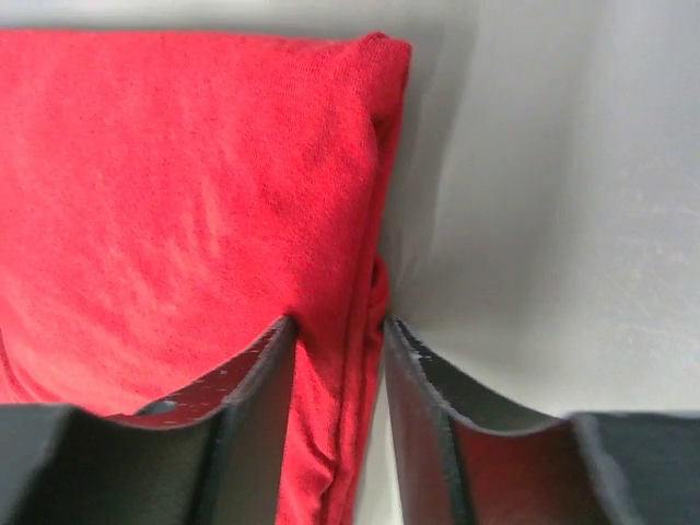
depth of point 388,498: 7.1 inches.
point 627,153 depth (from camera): 4.0 inches.
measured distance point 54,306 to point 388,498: 6.4 inches.
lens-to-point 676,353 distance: 4.4 inches.
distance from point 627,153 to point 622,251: 1.0 inches.
